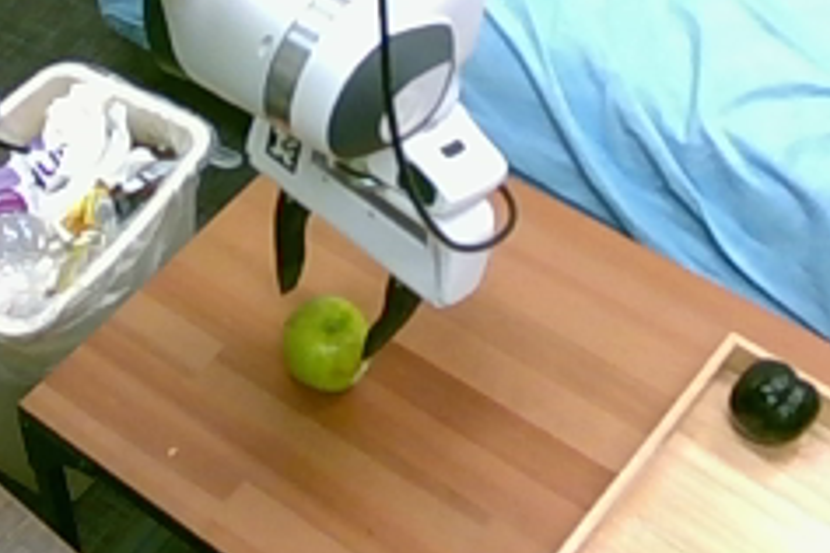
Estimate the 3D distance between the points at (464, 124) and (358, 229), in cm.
11.0
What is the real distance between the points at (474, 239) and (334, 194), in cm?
11.3
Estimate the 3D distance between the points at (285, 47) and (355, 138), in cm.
6.6
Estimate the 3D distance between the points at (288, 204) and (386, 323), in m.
0.114
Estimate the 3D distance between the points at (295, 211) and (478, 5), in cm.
24.7
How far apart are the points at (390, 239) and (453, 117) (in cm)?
9.8
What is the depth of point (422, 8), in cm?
80.5
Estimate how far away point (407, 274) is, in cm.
96.7
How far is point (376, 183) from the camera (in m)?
0.949
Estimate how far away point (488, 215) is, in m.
0.920
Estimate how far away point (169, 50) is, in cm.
83.3
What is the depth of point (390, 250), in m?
0.960
